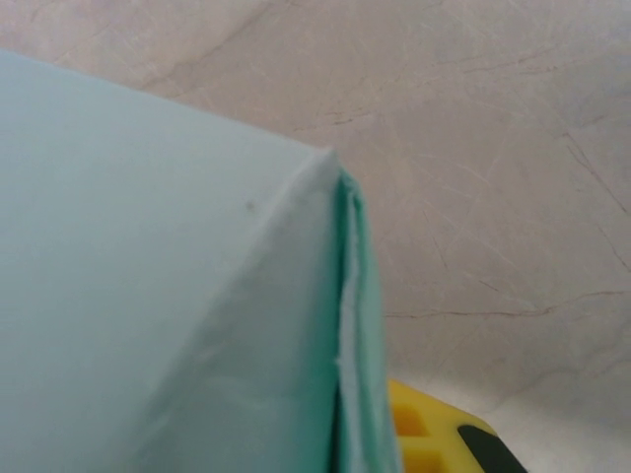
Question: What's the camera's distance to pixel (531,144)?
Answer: 13.1 centimetres

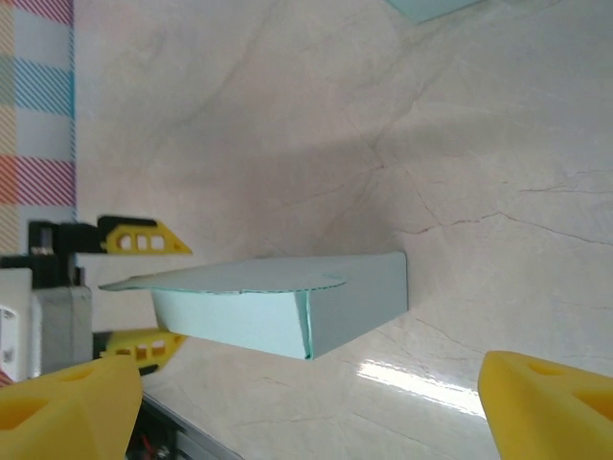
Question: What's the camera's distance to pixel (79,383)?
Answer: 7.5 centimetres

